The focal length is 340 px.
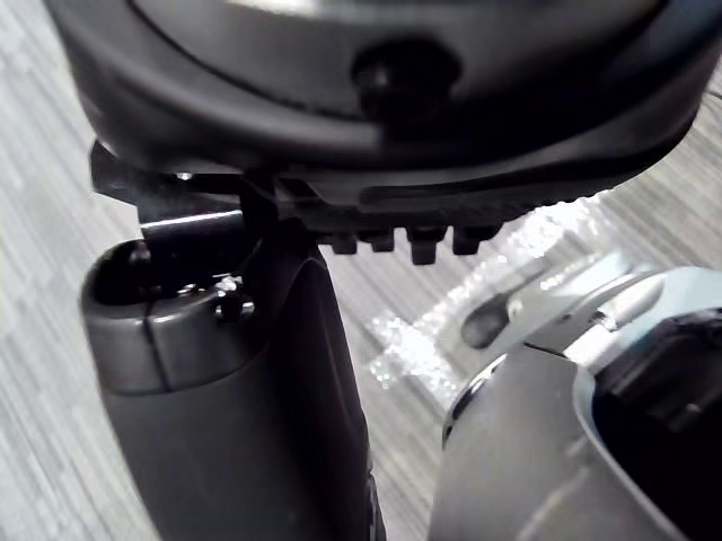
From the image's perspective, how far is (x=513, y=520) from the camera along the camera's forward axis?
0.108m

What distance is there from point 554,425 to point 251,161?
0.466 feet

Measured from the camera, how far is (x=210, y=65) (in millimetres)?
45

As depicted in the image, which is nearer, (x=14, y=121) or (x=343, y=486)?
(x=343, y=486)

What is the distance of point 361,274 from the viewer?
2.091ft

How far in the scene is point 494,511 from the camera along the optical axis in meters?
0.117

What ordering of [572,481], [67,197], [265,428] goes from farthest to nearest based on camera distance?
1. [67,197]
2. [572,481]
3. [265,428]

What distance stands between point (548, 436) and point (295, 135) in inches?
5.42

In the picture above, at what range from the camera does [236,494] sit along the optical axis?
0.061m

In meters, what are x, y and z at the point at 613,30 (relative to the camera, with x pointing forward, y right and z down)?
(0.044, 0.032, -0.032)

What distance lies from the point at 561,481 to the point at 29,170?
112.3 cm

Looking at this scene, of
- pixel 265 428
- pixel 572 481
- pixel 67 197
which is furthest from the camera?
pixel 67 197

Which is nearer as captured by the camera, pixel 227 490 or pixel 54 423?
pixel 227 490

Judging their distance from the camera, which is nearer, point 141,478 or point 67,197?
point 141,478

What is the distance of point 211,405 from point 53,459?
106.6cm

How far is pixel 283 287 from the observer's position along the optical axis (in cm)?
6.1

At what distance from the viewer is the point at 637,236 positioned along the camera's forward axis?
0.545 m

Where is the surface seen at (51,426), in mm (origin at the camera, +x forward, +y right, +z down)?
(764, -721, 344)

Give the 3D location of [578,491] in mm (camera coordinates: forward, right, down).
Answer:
(102, 63, 65)

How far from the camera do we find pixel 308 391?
64mm

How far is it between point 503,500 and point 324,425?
8.7 centimetres

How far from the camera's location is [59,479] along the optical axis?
2.484ft

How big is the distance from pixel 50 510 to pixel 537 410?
112.6 centimetres
